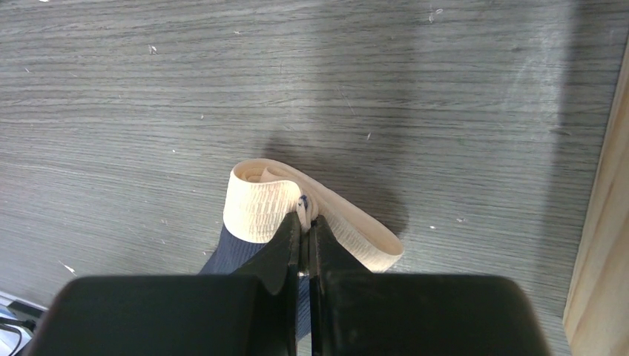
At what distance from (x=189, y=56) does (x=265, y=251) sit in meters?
0.094

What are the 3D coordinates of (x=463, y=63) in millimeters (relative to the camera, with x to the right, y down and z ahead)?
(50, -39, 104)

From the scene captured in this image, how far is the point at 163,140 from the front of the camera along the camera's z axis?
171mm

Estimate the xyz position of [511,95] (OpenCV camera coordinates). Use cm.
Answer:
(6.6, -2.9, 10.4)

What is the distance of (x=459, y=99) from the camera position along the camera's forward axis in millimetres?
111

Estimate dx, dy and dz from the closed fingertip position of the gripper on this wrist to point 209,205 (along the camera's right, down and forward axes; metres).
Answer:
(-0.056, -0.005, 0.038)

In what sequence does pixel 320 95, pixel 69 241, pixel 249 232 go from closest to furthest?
pixel 320 95, pixel 249 232, pixel 69 241

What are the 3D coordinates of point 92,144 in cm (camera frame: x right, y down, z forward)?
(-13.4, -2.3, 19.5)

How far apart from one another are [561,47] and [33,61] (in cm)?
24.0

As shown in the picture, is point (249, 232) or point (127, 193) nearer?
point (249, 232)

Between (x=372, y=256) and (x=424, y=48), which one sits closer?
(x=424, y=48)

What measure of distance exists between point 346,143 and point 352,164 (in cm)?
1.0

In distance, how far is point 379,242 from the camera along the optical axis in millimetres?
146

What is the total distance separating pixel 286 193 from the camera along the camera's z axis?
5.47 inches

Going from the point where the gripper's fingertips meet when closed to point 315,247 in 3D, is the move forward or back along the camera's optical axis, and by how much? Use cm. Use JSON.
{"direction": "back", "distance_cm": 4.8}

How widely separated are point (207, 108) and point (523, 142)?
0.130 metres

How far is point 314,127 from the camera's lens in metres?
0.136

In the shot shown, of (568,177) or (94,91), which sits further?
(94,91)

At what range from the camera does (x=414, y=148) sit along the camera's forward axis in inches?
4.95

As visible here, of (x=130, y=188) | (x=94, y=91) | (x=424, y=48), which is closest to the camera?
(x=424, y=48)

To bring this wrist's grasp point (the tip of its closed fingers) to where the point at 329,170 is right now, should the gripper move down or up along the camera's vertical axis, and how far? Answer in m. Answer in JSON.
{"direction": "up", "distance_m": 0.023}

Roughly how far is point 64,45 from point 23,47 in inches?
1.25

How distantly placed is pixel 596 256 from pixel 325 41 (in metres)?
0.120

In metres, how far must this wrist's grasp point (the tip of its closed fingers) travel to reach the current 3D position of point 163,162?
0.091

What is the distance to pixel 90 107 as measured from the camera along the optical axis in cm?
17.7

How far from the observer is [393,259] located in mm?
148

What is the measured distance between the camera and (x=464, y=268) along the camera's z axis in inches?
5.86
